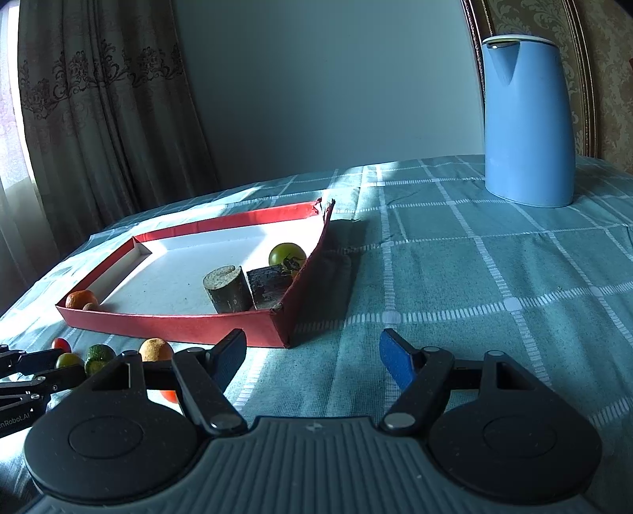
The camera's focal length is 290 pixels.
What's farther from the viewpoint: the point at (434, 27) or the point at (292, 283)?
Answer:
point at (434, 27)
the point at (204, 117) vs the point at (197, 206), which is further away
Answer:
point at (204, 117)
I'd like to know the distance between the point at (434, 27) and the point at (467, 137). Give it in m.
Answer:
0.411
